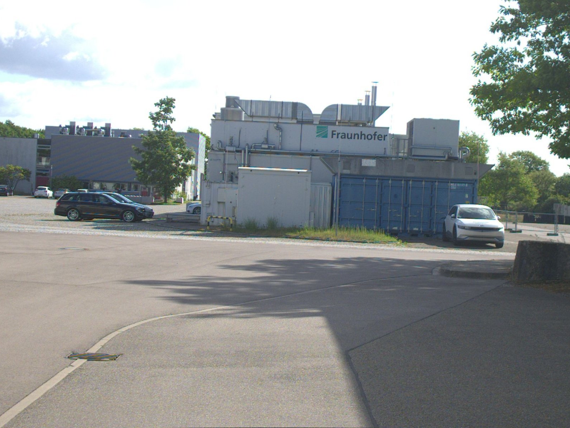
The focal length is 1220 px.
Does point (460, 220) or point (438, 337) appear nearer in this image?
point (438, 337)

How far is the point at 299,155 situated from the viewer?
5833 cm

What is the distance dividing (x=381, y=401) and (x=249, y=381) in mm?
1383

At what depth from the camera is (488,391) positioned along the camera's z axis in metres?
10.1

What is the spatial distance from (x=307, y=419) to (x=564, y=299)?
11.8m

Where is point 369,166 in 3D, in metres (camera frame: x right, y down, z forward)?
(3.62, -2.02, 52.43)

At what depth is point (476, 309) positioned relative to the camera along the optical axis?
1758 centimetres

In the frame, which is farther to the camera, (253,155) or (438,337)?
(253,155)

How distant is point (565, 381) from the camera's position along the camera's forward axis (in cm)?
1057

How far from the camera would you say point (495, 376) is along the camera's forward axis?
10.8 m

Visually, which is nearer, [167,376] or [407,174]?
[167,376]

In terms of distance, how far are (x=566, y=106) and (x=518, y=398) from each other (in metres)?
23.6

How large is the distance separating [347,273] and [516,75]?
12258mm

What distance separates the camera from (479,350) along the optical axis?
12652 mm

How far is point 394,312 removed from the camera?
1670 cm

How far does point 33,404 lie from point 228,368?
2.49 m

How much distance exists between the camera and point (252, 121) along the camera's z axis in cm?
5877

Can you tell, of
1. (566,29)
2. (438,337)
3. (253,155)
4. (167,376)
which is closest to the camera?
(167,376)

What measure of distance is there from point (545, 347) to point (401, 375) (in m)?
2.88

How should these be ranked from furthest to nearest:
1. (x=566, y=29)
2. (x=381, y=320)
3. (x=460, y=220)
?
(x=460, y=220) > (x=566, y=29) > (x=381, y=320)

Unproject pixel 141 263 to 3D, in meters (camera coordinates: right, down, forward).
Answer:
(-2.94, 1.00, 25.04)

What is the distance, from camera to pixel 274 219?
51.8m

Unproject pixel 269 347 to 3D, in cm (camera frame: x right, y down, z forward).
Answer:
(-16, 138, 1270)
